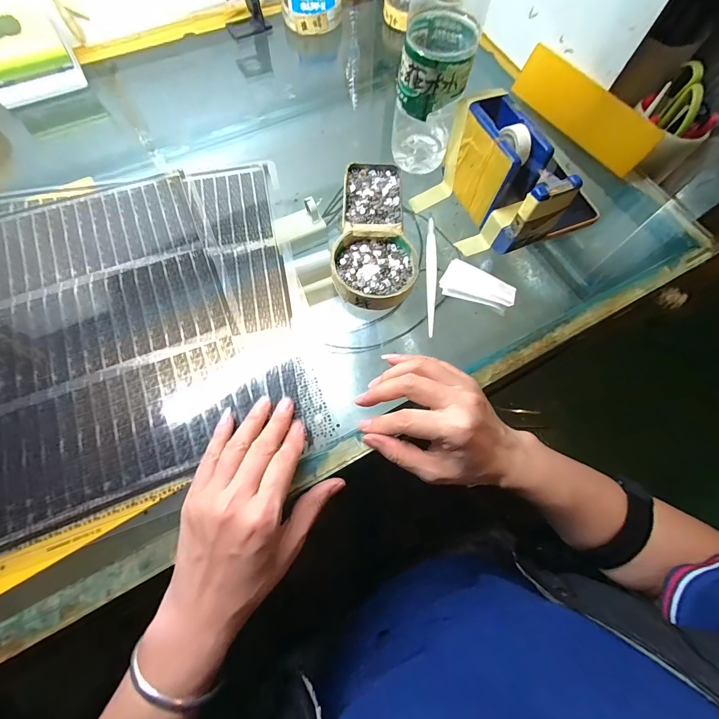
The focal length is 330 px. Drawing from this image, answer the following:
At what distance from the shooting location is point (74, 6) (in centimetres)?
42.2

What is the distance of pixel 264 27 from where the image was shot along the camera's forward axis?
1.547 feet

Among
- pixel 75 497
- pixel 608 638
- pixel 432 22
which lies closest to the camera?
pixel 608 638

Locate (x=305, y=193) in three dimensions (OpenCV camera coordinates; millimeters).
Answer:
(-97, -297, 596)

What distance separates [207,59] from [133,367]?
0.541 meters

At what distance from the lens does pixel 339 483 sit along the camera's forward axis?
266 millimetres

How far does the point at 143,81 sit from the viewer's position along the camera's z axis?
20.10 inches

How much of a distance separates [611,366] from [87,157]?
1.248 metres

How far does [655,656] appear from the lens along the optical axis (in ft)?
0.576

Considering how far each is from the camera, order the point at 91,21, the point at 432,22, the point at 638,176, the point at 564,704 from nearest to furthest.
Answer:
the point at 564,704
the point at 432,22
the point at 638,176
the point at 91,21

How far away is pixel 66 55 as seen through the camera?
404 millimetres

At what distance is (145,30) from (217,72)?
0.102 m

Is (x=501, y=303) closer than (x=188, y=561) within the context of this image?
No

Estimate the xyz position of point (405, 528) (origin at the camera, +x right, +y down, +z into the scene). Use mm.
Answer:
(64, 237, 466)

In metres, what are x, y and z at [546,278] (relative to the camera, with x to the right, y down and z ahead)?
(0.302, -0.130, 0.537)

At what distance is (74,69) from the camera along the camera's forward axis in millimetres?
415

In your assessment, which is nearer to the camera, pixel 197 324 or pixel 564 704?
pixel 564 704

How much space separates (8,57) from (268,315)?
0.446m

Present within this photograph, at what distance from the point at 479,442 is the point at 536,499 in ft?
0.265

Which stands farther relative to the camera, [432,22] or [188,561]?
[432,22]

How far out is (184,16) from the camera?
0.494 metres

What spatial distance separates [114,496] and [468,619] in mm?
279

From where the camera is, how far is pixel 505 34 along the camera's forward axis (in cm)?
45.8
